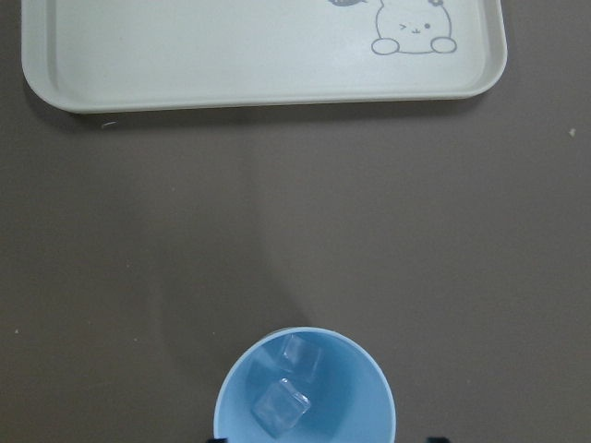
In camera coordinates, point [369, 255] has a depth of 27.3 cm.
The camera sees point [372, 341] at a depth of 26.7 cm.
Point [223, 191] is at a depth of 26.9 cm.
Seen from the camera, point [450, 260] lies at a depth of 27.7 cm.
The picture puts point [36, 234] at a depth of 25.5 cm.
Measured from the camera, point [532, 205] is 28.7 cm away.
